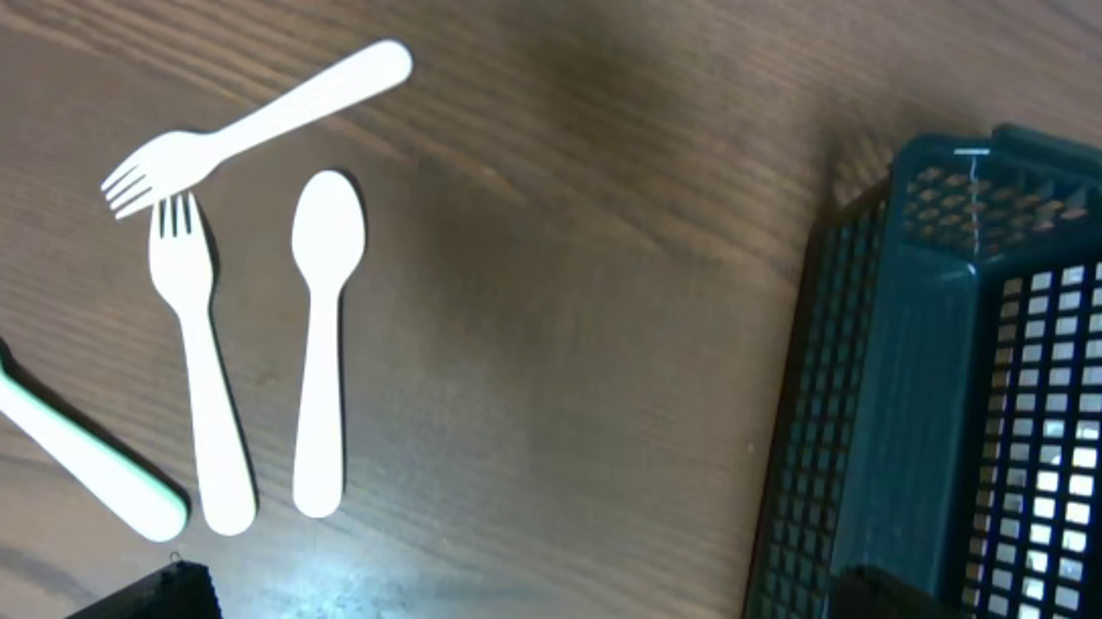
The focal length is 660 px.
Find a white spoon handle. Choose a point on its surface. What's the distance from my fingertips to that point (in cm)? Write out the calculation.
Where the fingertips would meet: pixel (509, 600), depth ≈ 9.5 cm
White spoon handle: pixel (319, 437), depth ≈ 31.5 cm
Forward = object depth − fingertip depth = 31.5 − 9.5 = 22.0 cm
Right of the fingertips ≈ -9.3 cm
Down from the fingertips ≈ 0.0 cm
Straight-line distance = √(forward² + right² + down²) = √(22.0² + (-9.3)² + 0.0²) = 23.9 cm
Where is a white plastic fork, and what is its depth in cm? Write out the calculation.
Pixel: (179, 244)
Opposite edges: (166, 200), (240, 533)
Span in pixels = √((240 − 166)² + (533 − 200)²) = 341 px
Physical span ≈ 16.1 cm
Distance = focal length × physical span / span in pixels = 660 × 16.1 / 341 = 31.2 cm
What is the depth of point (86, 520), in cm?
30.0
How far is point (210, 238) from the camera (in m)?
0.315
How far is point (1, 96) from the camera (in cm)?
30.9
